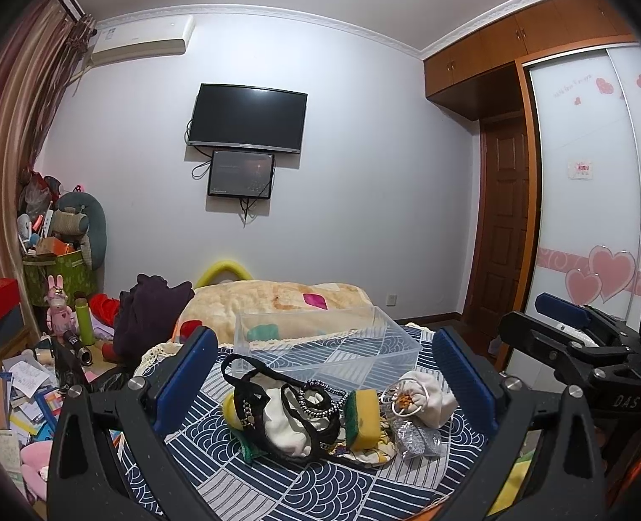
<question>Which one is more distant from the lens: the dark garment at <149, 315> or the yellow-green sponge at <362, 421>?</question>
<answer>The dark garment</answer>
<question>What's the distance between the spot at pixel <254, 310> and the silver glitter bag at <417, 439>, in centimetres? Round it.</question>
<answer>67 cm</answer>
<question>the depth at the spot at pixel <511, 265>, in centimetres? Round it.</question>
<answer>175 cm</answer>
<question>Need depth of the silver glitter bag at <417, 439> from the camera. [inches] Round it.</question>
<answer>9 in</answer>
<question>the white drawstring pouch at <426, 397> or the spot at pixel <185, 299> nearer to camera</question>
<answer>The white drawstring pouch at <426, 397></answer>
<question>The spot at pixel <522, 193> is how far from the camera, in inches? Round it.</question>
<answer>64 in</answer>
